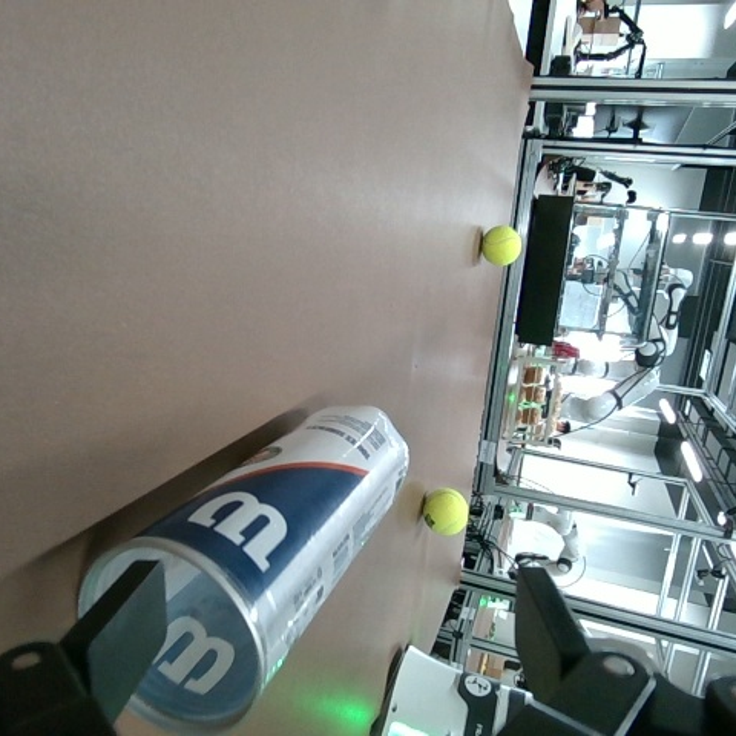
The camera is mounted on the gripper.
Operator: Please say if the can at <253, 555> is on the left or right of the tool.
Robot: Measured against the claw, the can at <253, 555> lies left.
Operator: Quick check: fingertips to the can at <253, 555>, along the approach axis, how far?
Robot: Depth-wise, along the approach, the can at <253, 555> lies in front of the fingers by 2.2 inches.
